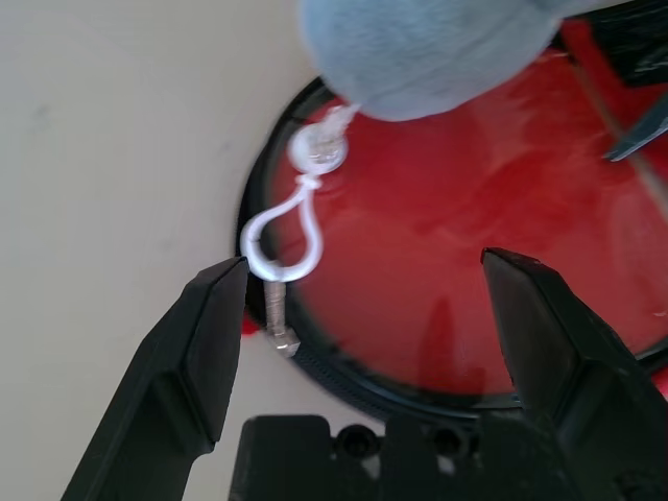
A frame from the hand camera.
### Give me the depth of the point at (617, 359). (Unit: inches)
I'd estimate 3.0in.

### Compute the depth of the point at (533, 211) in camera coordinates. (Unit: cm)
17.4cm from the camera.

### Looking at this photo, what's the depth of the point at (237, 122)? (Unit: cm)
Looks like 22.2cm.

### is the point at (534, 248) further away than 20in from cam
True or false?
false

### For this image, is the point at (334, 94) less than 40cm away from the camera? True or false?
true

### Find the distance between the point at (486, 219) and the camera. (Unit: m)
0.179m or so.

